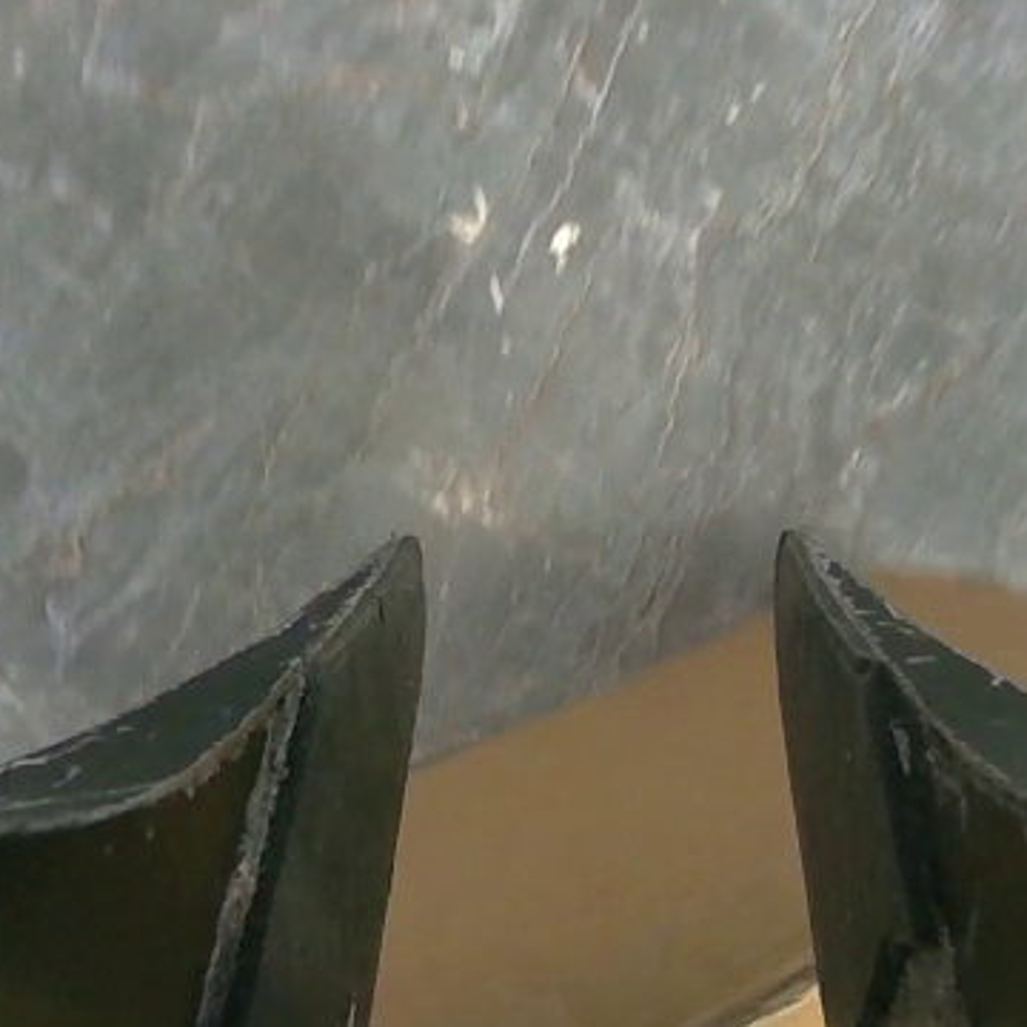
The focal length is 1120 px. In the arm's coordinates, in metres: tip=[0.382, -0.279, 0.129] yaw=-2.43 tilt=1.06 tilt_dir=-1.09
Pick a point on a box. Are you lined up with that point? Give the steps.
Box: pixel (626, 880)
Where the gripper would land if lowered straight down: (406, 579)
Offset right in the image ≈ 0.019 m
Offset up in the image ≈ -0.050 m
Image right, in the arm's axes = (cos(yaw), sin(yaw)) = (cos(-2.43), sin(-2.43)) = (-0.757, -0.653)
Image up, in the arm's axes = (-sin(yaw), cos(yaw)) = (0.653, -0.757)
Move = offset right × image right + offset up × image up = 0.019 × (-0.757, -0.653) + (-0.050) × (0.653, -0.757) = (-0.047, 0.025) m
New position = tip + move = (0.382, -0.279) + (-0.047, 0.025) = (0.335, -0.254) m
Distance to move = √((-0.047)² + 0.025²) = 0.053 m
Lined up (within 0.02 m)? 0.053 ≥ 0.02, so no
